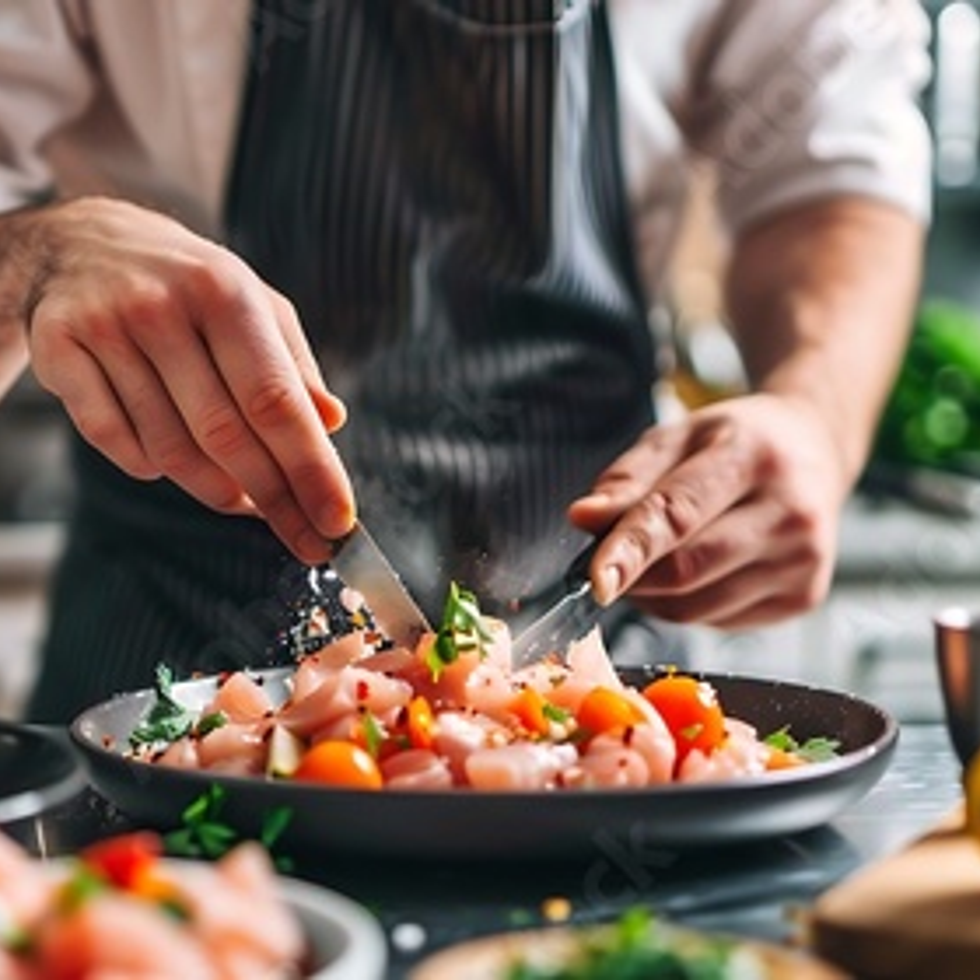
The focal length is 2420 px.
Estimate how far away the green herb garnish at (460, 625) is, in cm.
131.7
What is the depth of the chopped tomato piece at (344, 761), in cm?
117.5
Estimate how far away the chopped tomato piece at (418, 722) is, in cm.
122.4
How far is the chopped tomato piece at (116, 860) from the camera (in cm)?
88.3
